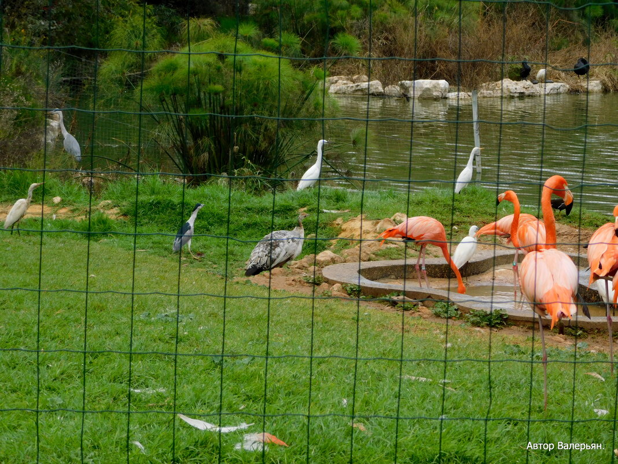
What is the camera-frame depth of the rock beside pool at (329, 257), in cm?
1427.3
